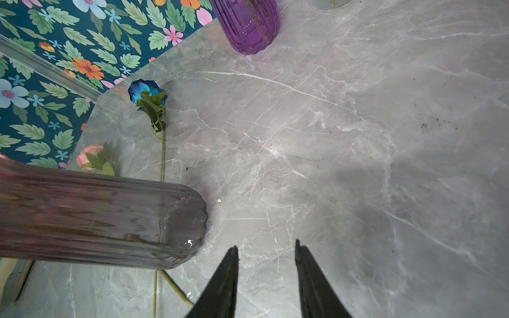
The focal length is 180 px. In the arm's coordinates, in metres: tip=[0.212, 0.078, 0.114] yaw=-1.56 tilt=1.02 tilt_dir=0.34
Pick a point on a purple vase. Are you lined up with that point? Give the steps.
Purple vase: pixel (248, 19)
Where the gripper would land if it went straight down: (314, 252)
Offset right in the image: about -0.055 m
Offset up in the image: about 0.338 m
Image right, in the arm's axes = (cos(yaw), sin(yaw)) = (cos(-1.56), sin(-1.56)) = (0.011, -1.000)
Image up, in the arm's axes = (-sin(yaw), cos(yaw)) = (1.000, 0.011)
Move = offset right * image right + offset up * image up = -0.055 * (0.011, -1.000) + 0.338 * (1.000, 0.011) = (0.337, 0.059) m
New position = tip + move = (0.212, 0.078) + (0.337, 0.059) = (0.549, 0.137) m
Distance to move = sqrt(0.337^2 + 0.059^2) = 0.342 m
Lined up (within 0.02 m)? 0.342 >= 0.02, so no
